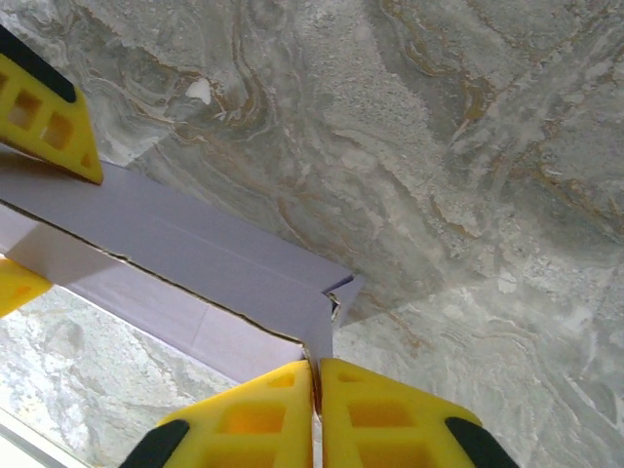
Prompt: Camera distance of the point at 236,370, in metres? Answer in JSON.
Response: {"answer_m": 0.12}

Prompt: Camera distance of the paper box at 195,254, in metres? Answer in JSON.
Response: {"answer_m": 0.12}

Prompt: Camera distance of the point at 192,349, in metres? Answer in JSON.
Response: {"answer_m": 0.12}

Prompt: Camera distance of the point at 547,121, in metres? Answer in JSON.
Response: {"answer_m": 0.24}

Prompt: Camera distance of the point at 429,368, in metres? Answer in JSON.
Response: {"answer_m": 0.25}

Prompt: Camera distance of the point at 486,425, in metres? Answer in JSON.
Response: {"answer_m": 0.24}

